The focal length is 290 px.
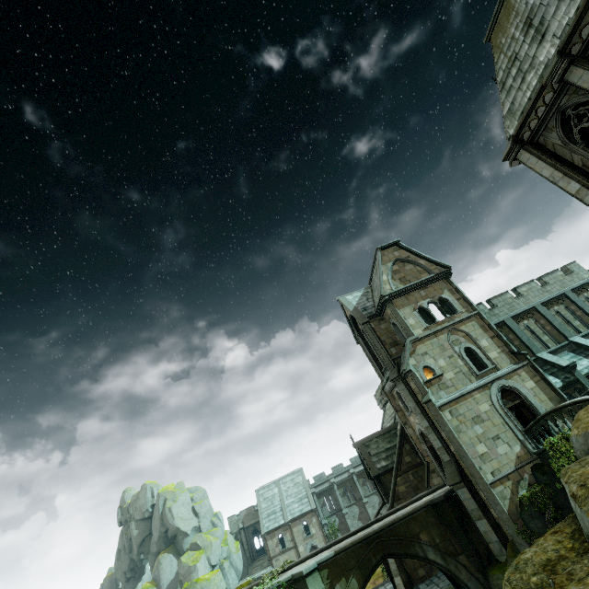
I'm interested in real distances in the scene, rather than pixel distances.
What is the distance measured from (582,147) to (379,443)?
26.6 meters

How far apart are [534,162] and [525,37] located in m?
5.80

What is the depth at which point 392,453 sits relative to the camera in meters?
27.6

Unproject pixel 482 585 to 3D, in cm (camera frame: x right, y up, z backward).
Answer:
(1030, -1595, -1612)

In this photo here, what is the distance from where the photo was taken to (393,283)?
2481 cm

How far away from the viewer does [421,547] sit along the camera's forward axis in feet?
56.3

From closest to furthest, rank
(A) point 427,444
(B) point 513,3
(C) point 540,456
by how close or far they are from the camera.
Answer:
(B) point 513,3 < (C) point 540,456 < (A) point 427,444

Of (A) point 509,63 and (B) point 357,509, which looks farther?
(B) point 357,509

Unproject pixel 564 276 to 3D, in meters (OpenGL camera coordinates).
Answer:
(24.28, 1.61, -26.47)

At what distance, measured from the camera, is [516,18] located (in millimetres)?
14227

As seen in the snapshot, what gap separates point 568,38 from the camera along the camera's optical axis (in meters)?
11.2

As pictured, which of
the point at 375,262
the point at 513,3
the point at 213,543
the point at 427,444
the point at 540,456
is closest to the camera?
the point at 513,3

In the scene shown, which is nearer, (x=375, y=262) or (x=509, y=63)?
(x=509, y=63)

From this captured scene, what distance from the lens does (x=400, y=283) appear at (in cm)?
2475

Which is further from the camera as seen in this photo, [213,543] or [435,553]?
[213,543]

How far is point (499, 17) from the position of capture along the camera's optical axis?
1559cm

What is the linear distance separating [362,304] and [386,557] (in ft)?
58.6

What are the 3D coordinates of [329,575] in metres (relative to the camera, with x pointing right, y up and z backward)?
(1.99, -16.18, -16.95)

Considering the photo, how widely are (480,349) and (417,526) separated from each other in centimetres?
1222

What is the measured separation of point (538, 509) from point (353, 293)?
19384 mm

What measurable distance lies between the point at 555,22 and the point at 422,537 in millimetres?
26230

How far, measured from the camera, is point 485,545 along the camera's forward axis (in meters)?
17.1

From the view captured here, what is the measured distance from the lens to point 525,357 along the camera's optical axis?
66.4 feet
